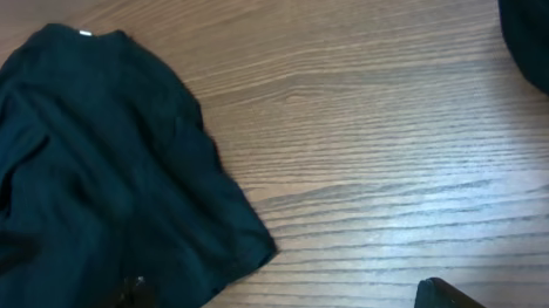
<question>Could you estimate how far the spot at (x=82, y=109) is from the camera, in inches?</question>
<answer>Somewhere near 18.1 inches.</answer>
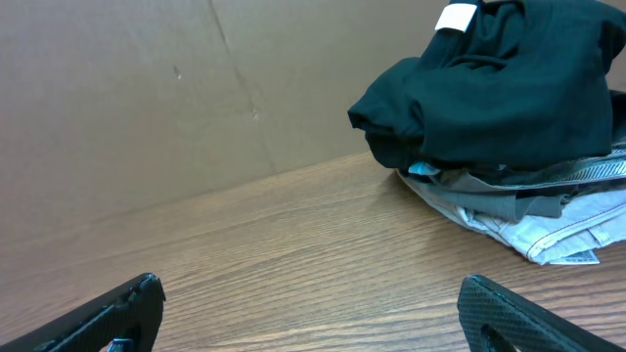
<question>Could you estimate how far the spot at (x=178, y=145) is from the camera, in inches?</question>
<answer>Somewhere near 24.2 inches.</answer>
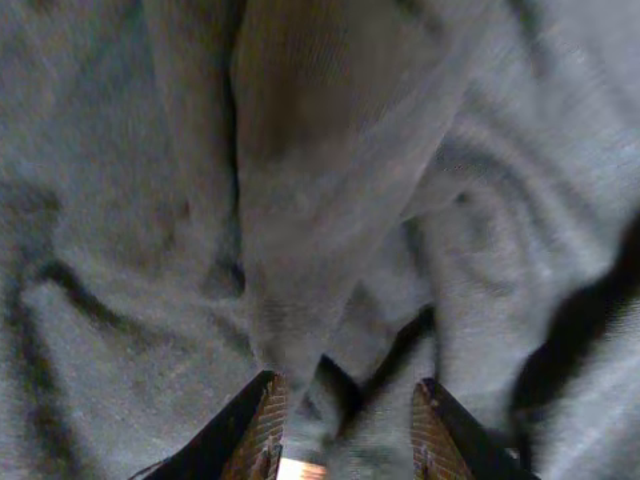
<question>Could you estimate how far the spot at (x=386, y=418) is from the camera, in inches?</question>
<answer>Somewhere near 5.7 inches.</answer>
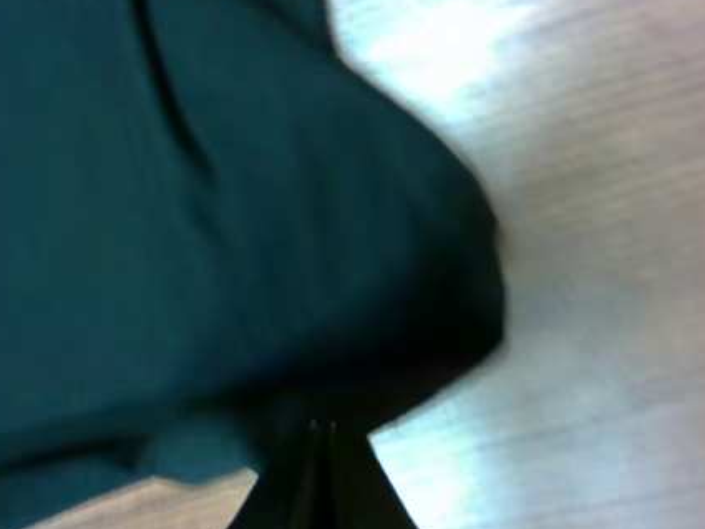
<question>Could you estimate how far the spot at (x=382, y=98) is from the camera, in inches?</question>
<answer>Somewhere near 8.5 inches.</answer>
